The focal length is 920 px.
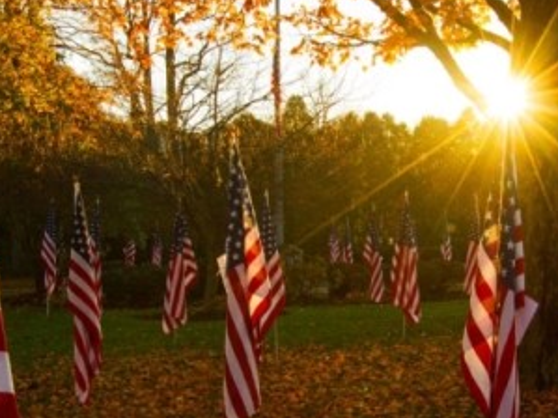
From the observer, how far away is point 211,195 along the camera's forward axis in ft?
98.9

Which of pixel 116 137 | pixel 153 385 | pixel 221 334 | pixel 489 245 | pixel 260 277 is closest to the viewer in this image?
pixel 489 245

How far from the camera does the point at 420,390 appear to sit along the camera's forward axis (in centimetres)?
1278

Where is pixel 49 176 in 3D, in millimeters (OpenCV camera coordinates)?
(-7979, -1131, 33792)

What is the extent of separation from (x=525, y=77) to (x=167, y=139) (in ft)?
51.1

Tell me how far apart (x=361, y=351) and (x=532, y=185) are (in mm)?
6373

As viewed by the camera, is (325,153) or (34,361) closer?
(34,361)

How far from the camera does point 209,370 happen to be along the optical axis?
15595 millimetres

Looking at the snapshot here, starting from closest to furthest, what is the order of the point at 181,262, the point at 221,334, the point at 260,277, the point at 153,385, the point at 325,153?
1. the point at 260,277
2. the point at 153,385
3. the point at 181,262
4. the point at 221,334
5. the point at 325,153

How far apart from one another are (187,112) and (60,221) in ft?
39.1

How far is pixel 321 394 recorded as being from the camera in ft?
42.4

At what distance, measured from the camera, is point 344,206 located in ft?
156

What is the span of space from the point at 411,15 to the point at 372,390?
5343mm

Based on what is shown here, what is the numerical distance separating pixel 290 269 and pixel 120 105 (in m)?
7.12

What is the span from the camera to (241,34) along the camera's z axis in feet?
49.7

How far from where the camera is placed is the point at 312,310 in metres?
25.6

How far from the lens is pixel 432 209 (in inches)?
2131

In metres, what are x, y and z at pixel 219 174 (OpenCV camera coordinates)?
(-1.77, -1.04, 28.40)

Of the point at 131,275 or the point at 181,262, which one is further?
the point at 131,275

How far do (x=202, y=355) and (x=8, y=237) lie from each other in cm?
3929

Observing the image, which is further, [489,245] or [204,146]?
[204,146]

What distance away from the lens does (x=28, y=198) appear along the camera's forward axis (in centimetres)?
3472

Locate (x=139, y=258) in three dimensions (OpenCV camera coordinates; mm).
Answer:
(-8260, 2980, 56568)
